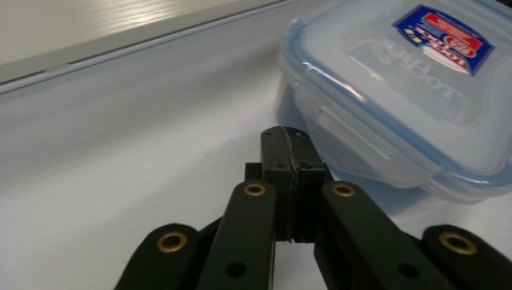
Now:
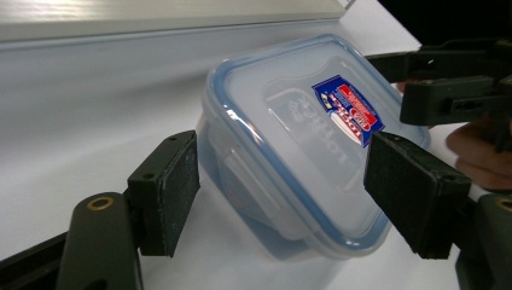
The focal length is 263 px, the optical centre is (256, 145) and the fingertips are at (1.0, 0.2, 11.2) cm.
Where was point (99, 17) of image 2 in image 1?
[161, 18]
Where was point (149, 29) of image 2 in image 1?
[208, 20]
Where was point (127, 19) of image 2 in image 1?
[186, 14]
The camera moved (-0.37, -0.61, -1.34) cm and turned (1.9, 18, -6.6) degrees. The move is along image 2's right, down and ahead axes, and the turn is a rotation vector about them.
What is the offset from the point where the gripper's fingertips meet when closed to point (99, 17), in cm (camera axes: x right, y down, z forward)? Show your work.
Match in image 1: (161, 18)
Lens distortion: small
With the camera's turn undone = (161, 18) rotated by (-1.9, -18, 6.6) degrees = (74, -9)
Parallax in y = -9 − 17 = -26 px
Pixels from centre = -9 − 145 = -154 px
Depth = (focal length × move down − pixels from centre × move ahead) / parallax = (263 × (-0.61) − (-154) × (-1.34)) / (-26) = (-160.43 − 206.36) / (-26) = -366.79 / (-26) = 14.1 cm
Right of the camera = (x − centre x) × depth / focal length = (99 − 256) × 14.1 / 263 = -8.4 cm
Down from the camera = (y − centre y) × depth / focal length = (17 − 145) × 14.1 / 263 = -6.9 cm
Offset = (right, down, depth) − fingertips = (-8.4, -6.9, 14.1) − (1.0, 0.2, 11.2) = (-9.4, -7.1, 2.9) cm
Between the fingers? no
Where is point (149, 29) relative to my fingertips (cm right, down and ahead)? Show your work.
Match in image 1: (208, 20)
Lens distortion: small
With the camera's turn undone = (208, 20) rotated by (-1.9, -18, 6.6) degrees = (133, 8)
Parallax in y = 8 − 29 = -21 px
Pixels from centre = 8 − 145 = -137 px
Depth = (focal length × move down − pixels from centre × move ahead) / parallax = (263 × (-0.61) − (-137) × (-1.34)) / (-21) = (-160.43 − 183.58) / (-21) = -344.01 / (-21) = 16.4 cm
Right of the camera = (x − centre x) × depth / focal length = (149 − 256) × 16.4 / 263 = -6.7 cm
Down from the camera = (y − centre y) × depth / focal length = (29 − 145) × 16.4 / 263 = -7.2 cm
Offset = (right, down, depth) − fingertips = (-6.7, -7.2, 16.4) − (1.0, 0.2, 11.2) = (-7.7, -7.4, 5.2) cm
Between the fingers? no
